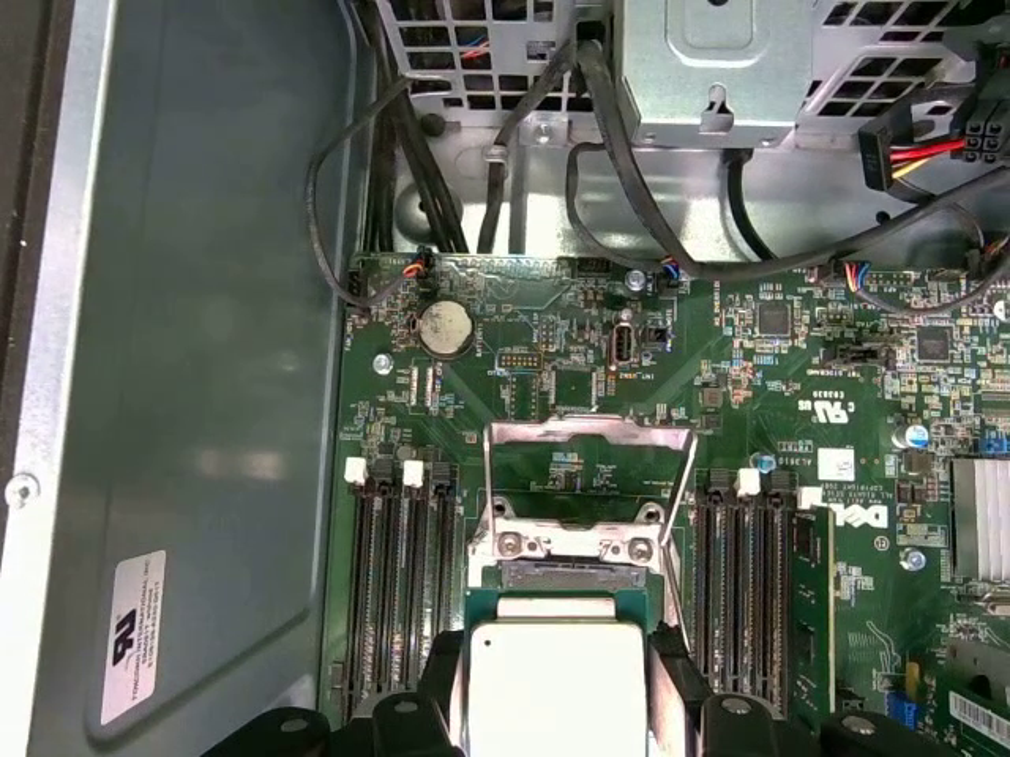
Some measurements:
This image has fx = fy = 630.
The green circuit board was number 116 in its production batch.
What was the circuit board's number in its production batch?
number 116
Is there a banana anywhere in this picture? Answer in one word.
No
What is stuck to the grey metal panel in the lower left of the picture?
a white label
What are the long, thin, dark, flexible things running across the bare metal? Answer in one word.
Cables
What's the grasp width for the round coin battery at (444, 327), in mm? Reply in plain English.
Measured across, the round coin battery at (444, 327) comes to 22 mm.
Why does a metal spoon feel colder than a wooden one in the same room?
Metal conducts heat away from your hand faster than wood does.
